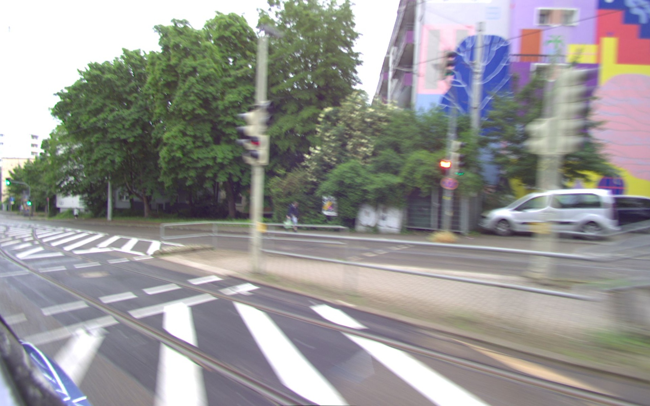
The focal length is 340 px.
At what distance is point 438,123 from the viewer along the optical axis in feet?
51.7

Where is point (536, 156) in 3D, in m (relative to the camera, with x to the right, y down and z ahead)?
(8.71, -1.77, 13.60)

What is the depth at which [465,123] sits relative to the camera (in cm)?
1561

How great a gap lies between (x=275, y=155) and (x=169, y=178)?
30.3ft

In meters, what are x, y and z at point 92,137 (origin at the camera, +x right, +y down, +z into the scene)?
(-20.78, -5.74, 30.92)

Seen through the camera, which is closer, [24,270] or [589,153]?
[24,270]

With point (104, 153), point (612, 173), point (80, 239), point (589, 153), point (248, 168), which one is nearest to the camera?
point (589, 153)

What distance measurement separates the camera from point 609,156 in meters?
13.4

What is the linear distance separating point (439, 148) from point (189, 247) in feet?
39.1

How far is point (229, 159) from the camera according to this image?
25.2 metres

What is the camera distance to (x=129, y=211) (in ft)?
141

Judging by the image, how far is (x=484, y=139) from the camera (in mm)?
14901

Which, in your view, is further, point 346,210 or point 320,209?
point 320,209

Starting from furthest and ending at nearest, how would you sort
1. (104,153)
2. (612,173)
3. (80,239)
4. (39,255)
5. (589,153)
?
(104,153), (80,239), (612,173), (589,153), (39,255)

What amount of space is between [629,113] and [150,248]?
75.3 ft

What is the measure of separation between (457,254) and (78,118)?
36094mm

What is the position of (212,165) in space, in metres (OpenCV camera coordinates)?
(-8.21, -2.71, 25.87)

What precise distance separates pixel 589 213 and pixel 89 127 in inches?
1405

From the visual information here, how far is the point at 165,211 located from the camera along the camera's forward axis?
52.1 meters

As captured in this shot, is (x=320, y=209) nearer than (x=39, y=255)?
No

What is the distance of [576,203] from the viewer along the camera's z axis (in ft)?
39.0

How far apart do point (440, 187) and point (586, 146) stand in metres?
5.66

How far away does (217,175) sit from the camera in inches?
1009
